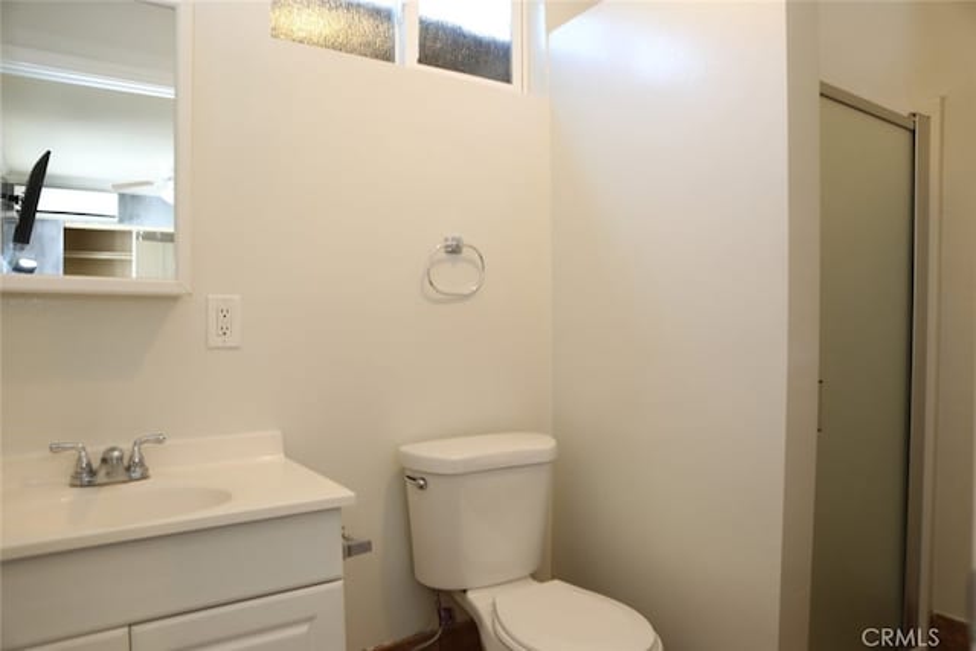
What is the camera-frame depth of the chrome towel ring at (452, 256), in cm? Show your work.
Edges: (455, 235), (455, 299)
True span parallel to the image plane ≈ 19.4 cm
Span in the image = 299 − 235 = 64 px
Focal length ≈ 610 px
Distance from the camera = focal length × true span / span in the image = 610 × 19.4 / 64 = 184.9 cm
